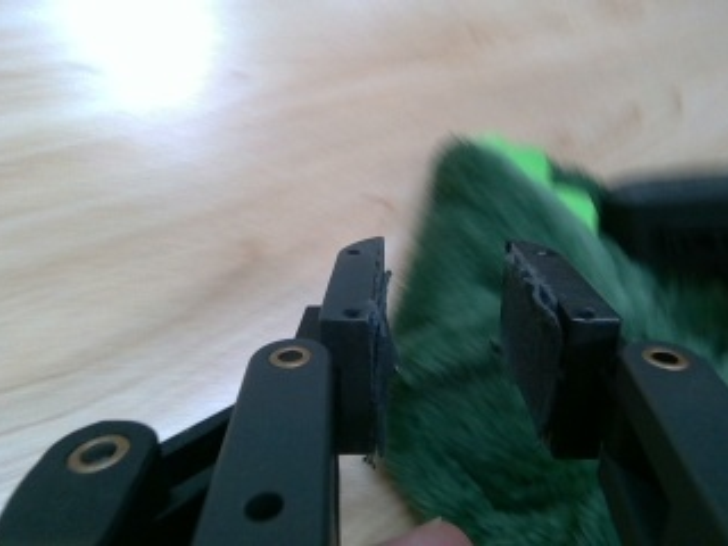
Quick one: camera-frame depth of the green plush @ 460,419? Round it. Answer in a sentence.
In camera coordinates, the green plush @ 460,419 has a depth of 4 in.
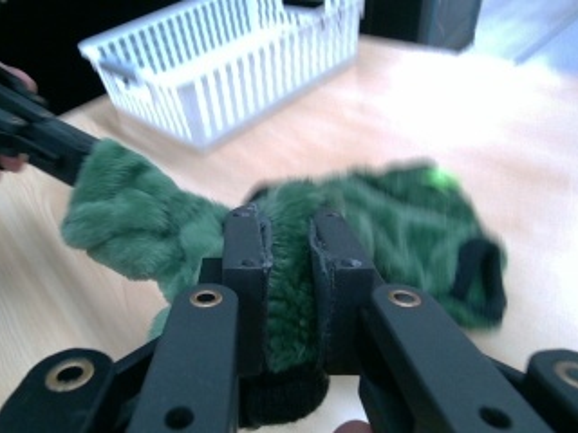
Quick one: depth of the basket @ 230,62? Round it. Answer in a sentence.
In camera coordinates, the basket @ 230,62 has a depth of 15 in.
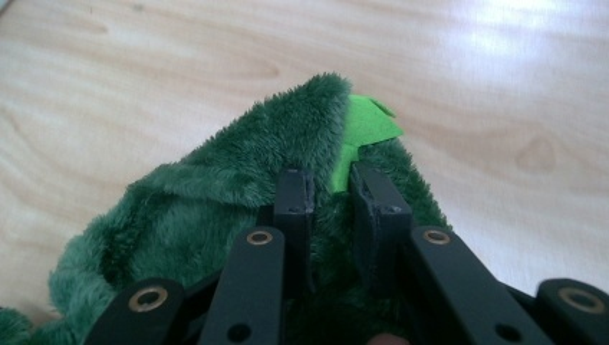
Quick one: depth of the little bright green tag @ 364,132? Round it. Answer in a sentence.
In camera coordinates, the little bright green tag @ 364,132 has a depth of 4 in.
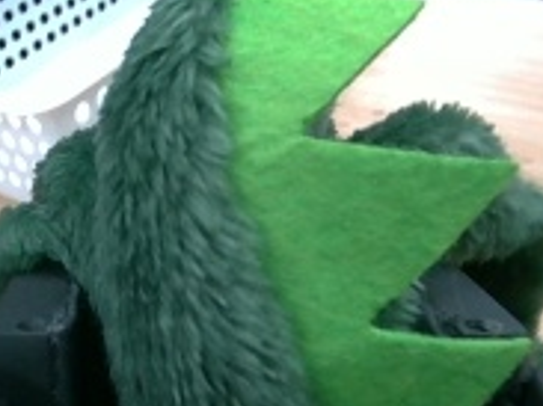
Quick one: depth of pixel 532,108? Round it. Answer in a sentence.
In camera coordinates, pixel 532,108 has a depth of 15 in.
